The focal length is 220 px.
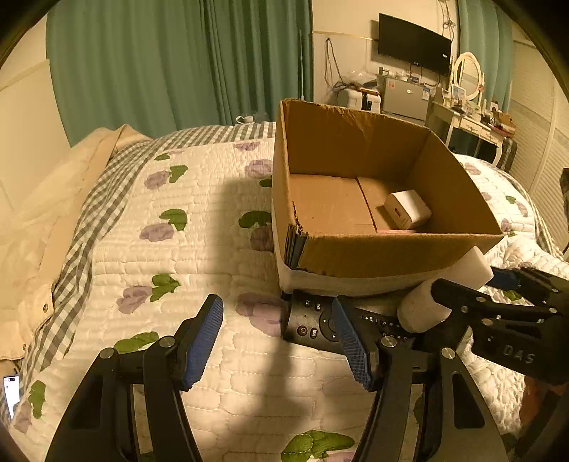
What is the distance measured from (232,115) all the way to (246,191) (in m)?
2.031

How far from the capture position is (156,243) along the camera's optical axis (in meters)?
0.227

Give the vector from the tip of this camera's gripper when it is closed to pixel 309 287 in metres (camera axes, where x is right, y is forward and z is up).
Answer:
(0.024, 0.026, 0.003)

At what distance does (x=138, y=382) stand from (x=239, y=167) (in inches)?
11.89

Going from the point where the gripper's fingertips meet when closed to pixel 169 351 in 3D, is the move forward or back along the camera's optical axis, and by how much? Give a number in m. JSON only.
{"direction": "back", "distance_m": 0.063}

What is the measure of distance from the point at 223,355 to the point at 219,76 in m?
2.204

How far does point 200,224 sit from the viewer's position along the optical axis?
0.248m

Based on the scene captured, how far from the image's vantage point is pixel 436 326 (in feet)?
0.487

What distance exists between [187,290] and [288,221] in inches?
4.94

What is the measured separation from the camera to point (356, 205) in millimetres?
269

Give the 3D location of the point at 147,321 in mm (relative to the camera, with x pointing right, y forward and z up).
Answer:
(-105, 148, -64)

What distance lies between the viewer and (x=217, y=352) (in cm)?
13.2

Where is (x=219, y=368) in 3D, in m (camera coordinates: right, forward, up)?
(-0.038, 0.124, -0.082)

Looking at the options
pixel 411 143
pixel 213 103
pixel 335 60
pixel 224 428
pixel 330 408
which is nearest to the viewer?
pixel 224 428

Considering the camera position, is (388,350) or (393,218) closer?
(388,350)

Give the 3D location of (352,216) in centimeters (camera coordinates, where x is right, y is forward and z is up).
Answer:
(9.4, 25.8, 3.3)

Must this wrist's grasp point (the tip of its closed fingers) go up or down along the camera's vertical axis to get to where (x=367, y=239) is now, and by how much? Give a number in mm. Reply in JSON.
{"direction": "up", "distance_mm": 37}

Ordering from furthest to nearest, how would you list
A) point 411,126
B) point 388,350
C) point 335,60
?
point 335,60 → point 411,126 → point 388,350

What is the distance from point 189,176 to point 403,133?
1.024 ft

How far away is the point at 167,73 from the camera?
0.964m

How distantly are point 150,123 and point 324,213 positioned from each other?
1259mm

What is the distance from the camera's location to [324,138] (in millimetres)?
247

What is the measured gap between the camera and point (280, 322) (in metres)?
0.160

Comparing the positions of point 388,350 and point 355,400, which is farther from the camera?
point 355,400

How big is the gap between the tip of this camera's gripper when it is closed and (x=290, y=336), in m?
0.040

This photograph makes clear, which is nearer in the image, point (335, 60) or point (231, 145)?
point (231, 145)

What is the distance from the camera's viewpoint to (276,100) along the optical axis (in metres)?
1.736
